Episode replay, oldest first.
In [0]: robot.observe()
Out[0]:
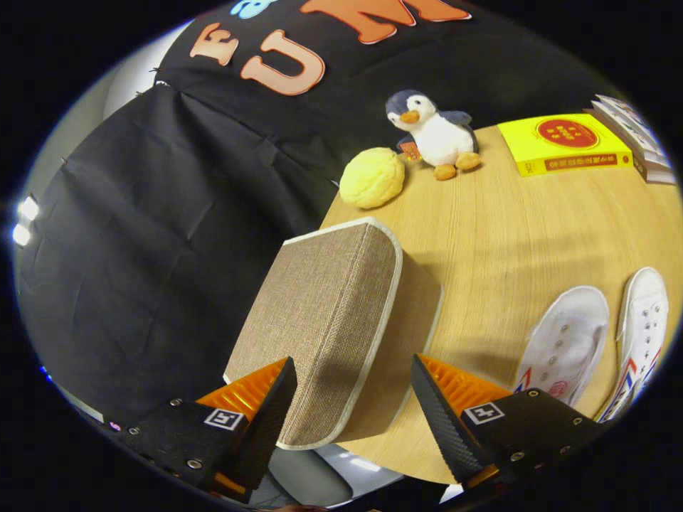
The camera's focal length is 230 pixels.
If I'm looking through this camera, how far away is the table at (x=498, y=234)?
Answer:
28.5 cm
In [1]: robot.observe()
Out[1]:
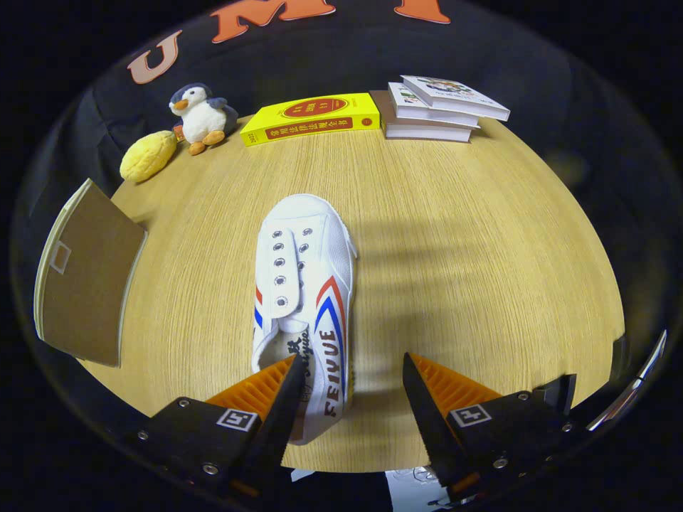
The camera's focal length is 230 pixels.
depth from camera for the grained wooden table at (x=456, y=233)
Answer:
23.6 cm
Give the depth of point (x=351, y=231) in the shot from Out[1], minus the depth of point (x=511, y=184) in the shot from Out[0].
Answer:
-5.0 cm
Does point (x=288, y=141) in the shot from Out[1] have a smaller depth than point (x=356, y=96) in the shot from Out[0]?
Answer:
yes
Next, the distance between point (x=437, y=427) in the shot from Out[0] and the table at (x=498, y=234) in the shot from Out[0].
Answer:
30.9 cm
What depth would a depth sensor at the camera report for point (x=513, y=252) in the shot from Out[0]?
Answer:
25.4 cm
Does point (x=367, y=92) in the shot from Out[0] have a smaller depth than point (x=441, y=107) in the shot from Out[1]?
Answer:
no
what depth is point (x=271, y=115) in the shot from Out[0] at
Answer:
78.0 cm
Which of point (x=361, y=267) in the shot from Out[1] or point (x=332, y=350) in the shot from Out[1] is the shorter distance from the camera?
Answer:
point (x=332, y=350) in the shot from Out[1]
